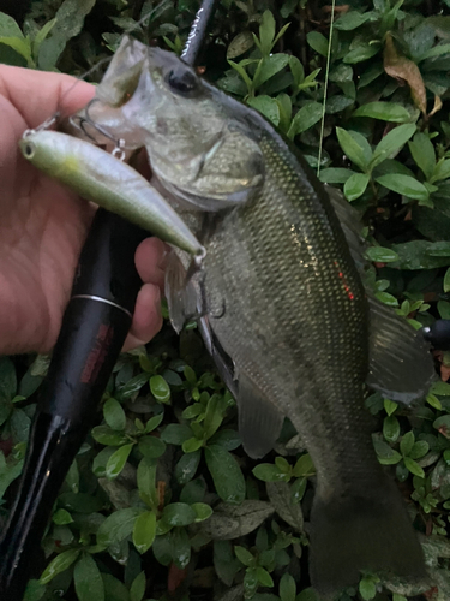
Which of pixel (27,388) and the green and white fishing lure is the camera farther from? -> Pixel (27,388).
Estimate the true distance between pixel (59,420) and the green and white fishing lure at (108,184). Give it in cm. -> 11.4 centimeters.
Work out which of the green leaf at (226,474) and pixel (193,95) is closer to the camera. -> Pixel (193,95).
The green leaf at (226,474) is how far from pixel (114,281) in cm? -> 14.4 centimeters.
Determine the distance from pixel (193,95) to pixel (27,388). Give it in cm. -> 21.9 centimeters.
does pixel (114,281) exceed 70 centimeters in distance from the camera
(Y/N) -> N.
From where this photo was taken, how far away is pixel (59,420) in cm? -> 30.4 centimeters.
